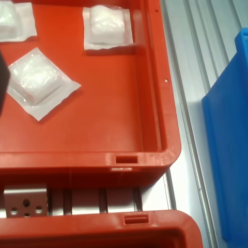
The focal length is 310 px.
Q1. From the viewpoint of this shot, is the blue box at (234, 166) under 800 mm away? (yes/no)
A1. yes

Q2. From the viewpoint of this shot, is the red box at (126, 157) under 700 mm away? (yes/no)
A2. yes

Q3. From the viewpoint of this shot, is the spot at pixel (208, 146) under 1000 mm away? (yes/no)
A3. yes

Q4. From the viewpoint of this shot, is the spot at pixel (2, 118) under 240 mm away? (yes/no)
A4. no

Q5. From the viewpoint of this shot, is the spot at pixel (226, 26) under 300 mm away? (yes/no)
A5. no

